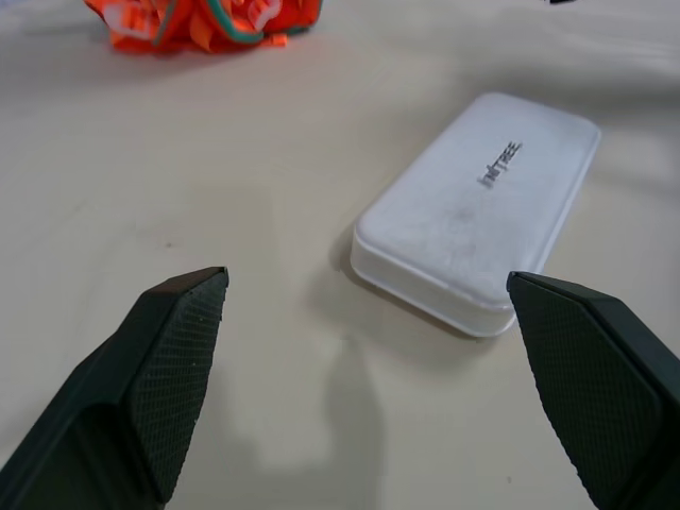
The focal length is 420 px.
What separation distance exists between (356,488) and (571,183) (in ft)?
0.560

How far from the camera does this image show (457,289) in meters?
0.156

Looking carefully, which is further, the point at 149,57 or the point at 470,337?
the point at 149,57

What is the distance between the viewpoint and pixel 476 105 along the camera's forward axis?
25.0 cm

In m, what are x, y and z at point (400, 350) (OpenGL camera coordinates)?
(0.026, -0.039, -0.171)

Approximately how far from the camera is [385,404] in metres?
0.155

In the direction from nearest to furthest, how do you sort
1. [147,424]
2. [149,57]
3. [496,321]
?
[147,424], [496,321], [149,57]

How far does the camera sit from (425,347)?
171mm

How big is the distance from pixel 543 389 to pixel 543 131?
0.190m

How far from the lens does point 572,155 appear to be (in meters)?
0.217

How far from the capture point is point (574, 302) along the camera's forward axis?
0.075 metres

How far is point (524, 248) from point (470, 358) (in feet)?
0.166

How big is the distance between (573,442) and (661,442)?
0.065 feet

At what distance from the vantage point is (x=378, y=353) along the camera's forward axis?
16.9 cm

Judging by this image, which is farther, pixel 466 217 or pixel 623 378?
pixel 466 217

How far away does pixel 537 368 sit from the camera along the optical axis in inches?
3.47

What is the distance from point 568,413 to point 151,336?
0.247ft

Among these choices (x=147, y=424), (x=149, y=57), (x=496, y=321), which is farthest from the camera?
(x=149, y=57)

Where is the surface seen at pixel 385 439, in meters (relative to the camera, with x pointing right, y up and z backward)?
(0.017, -0.066, -0.146)

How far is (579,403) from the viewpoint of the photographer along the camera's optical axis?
7.2 centimetres

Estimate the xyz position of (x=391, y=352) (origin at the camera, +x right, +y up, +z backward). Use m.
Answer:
(0.022, -0.040, -0.170)

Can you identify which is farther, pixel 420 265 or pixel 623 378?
pixel 420 265

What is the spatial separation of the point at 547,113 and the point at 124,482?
0.272 m
